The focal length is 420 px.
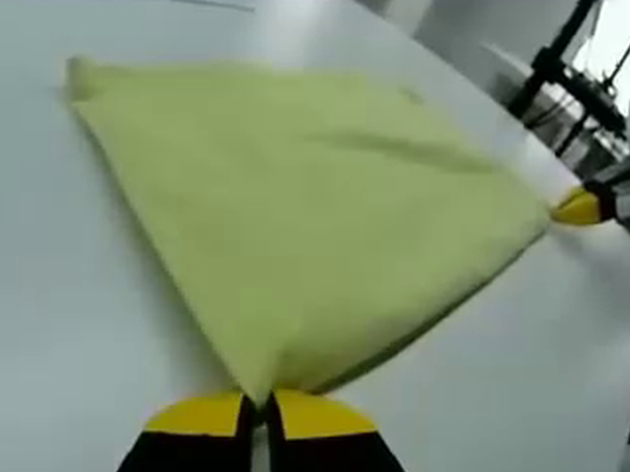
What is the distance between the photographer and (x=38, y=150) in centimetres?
15.7

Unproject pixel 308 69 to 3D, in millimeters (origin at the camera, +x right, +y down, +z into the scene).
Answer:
(-4, -153, 366)

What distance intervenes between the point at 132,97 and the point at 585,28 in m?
5.17

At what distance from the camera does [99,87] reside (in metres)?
0.20

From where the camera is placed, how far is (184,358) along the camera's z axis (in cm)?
12.8

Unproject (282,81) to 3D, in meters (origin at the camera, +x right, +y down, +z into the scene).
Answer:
(-0.022, -0.115, 0.296)

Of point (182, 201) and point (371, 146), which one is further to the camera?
point (371, 146)

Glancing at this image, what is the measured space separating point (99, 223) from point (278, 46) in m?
0.30

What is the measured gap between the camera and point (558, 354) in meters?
0.23

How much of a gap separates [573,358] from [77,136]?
0.32 meters

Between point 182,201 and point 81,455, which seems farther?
point 182,201

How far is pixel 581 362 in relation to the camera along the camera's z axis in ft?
0.77

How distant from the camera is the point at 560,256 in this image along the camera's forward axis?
1.087 ft

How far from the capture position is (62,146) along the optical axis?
0.542 ft

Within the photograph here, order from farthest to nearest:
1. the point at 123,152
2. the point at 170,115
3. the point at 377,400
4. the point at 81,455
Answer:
the point at 170,115 > the point at 123,152 > the point at 377,400 > the point at 81,455

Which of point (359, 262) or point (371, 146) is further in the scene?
point (371, 146)

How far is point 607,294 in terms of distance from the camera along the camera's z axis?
33.5cm

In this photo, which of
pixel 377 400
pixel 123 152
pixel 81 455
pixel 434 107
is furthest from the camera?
pixel 434 107

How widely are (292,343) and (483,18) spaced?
211.64 inches

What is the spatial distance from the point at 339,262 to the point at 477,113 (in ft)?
1.55

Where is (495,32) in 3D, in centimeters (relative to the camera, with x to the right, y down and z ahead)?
(225.0, -237.4, 427.2)

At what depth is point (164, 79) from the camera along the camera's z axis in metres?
0.23

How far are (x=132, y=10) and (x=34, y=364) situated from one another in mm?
336
